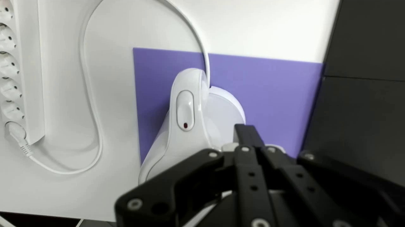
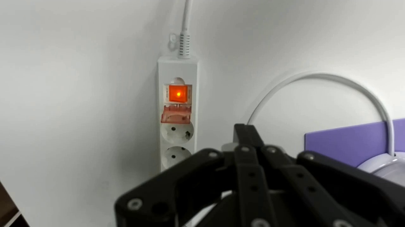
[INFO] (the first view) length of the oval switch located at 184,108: 3.9 cm.
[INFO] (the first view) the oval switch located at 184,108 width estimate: 1.7 cm.
